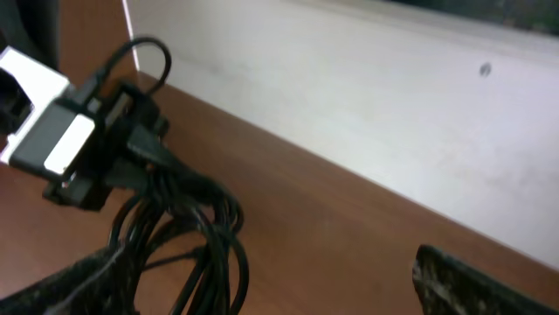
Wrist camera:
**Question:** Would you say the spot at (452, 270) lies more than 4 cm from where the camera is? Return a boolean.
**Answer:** True

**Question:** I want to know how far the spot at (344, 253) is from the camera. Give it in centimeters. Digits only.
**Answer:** 56.1

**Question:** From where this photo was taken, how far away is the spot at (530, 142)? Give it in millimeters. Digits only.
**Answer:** 502

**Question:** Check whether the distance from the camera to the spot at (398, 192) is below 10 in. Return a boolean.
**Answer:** False

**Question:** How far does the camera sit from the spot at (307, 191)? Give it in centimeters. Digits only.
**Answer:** 68.3

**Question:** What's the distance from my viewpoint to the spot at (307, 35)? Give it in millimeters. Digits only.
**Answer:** 644

